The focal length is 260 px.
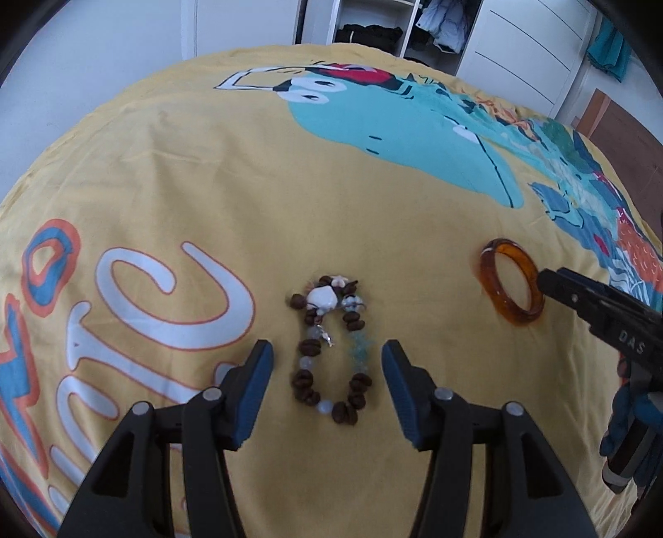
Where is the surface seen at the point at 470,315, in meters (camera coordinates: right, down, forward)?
(0.093, 0.024, 0.146)

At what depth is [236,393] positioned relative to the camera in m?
0.08

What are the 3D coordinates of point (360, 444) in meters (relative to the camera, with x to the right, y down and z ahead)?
(0.016, 0.079, 0.102)

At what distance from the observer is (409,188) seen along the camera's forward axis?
194mm

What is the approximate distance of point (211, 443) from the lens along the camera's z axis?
5.4 cm

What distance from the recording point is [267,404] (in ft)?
0.34

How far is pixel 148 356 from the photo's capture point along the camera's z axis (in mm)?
100

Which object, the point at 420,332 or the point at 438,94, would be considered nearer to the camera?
the point at 420,332

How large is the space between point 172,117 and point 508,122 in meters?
0.79

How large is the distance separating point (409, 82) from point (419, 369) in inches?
22.88

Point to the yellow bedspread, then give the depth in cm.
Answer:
[248, 186], 16.9 cm

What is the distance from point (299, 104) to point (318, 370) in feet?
0.98

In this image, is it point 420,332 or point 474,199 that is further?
point 474,199

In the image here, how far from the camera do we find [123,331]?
0.10 metres

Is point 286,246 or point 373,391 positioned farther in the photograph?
point 286,246

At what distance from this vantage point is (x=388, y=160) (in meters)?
0.21

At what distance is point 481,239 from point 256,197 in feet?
0.58

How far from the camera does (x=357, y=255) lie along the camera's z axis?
0.16 m
